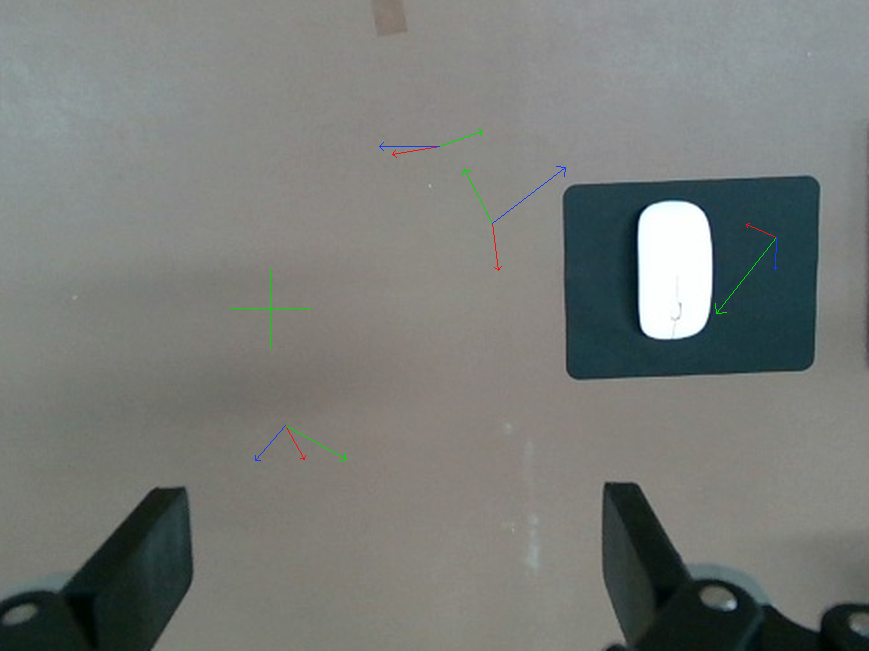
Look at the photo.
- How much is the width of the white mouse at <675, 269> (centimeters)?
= 6.1
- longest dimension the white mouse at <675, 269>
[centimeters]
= 11.2
